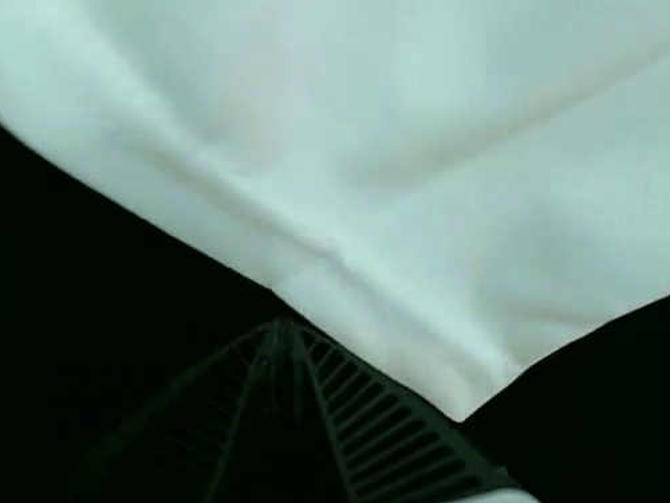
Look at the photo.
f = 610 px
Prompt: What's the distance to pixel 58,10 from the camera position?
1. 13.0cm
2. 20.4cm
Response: 1.

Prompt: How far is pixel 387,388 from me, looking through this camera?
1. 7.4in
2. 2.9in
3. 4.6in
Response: 3.

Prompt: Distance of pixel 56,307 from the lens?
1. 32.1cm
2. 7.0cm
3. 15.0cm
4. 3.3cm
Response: 3.

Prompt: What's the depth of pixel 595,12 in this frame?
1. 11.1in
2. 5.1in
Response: 2.

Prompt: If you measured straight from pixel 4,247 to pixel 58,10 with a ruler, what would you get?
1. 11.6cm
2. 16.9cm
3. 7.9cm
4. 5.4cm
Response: 4.

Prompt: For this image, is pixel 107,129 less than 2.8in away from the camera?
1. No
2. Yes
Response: 1.

